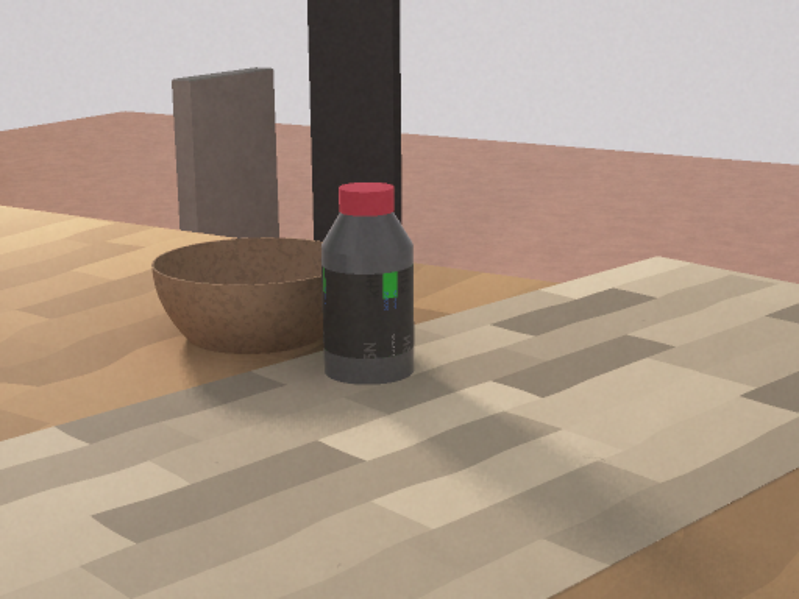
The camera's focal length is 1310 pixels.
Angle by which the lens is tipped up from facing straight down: 75°
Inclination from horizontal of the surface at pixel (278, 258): 78°
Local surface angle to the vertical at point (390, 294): 0°
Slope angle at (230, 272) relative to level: 71°
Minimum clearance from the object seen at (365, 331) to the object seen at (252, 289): 16 mm
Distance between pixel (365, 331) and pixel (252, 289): 77 mm
